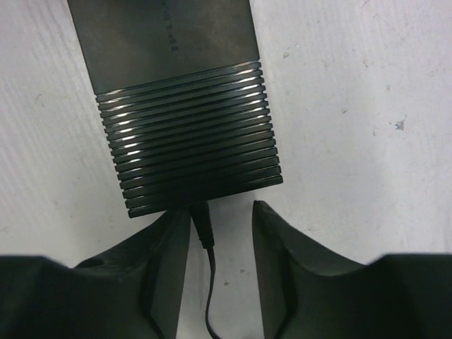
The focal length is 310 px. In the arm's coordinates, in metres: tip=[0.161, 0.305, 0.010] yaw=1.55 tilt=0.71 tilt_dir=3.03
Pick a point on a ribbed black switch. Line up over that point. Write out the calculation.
Ribbed black switch: at (169, 49)
Going straight down, the gripper lands at: (219, 203)
Offset right in the image: about -0.020 m
Offset up in the image: about 0.068 m
Image right, in the arm's axes = (cos(yaw), sin(yaw)) = (cos(1.55), sin(1.55)) = (0.021, 1.000)
Image up, in the arm's axes = (-sin(yaw), cos(yaw)) = (-1.000, 0.021)
Move = offset right * image right + offset up * image up = -0.020 * (0.021, 1.000) + 0.068 * (-1.000, 0.021) = (-0.068, -0.019) m
New position = tip + move = (0.161, 0.305) + (-0.068, -0.019) = (0.093, 0.286) m
Length of the move = sqrt((-0.068)^2 + (-0.019)^2) = 0.071 m
Already lined up (within 0.02 m)? 0.071 >= 0.02, so no
